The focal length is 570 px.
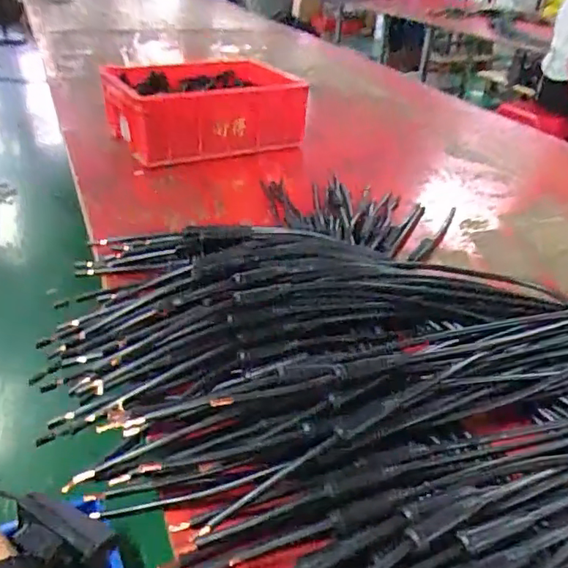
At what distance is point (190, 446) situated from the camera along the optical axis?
53.7cm

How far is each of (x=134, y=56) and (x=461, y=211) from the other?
5.378 feet

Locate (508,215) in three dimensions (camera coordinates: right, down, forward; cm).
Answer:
(43.5, -13.3, 110.5)

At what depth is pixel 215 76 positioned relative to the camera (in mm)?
1330

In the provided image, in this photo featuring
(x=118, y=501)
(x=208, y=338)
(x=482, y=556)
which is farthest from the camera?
(x=208, y=338)

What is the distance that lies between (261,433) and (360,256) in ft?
1.112

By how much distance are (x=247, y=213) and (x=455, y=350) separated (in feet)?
2.457

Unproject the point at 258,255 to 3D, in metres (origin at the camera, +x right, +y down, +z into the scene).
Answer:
(-0.034, -0.039, 0.775)

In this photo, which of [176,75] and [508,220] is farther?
[176,75]

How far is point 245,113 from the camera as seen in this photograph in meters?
1.189

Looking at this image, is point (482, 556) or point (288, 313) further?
point (288, 313)

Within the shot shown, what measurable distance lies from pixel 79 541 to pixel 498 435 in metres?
0.403

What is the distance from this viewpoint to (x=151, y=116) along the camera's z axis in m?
1.200

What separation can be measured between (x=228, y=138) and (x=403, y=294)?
0.641 m

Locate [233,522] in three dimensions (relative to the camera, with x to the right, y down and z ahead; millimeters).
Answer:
(-44, 204, 488)

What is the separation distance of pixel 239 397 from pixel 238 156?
784 millimetres

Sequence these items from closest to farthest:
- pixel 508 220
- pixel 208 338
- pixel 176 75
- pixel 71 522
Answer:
pixel 71 522, pixel 208 338, pixel 508 220, pixel 176 75

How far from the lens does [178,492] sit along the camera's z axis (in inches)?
20.31

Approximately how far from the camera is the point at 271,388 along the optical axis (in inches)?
21.80

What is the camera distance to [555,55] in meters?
2.494

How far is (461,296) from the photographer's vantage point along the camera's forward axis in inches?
29.37

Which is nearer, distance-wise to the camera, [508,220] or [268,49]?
[508,220]

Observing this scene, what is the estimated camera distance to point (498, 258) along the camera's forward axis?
38.33 inches
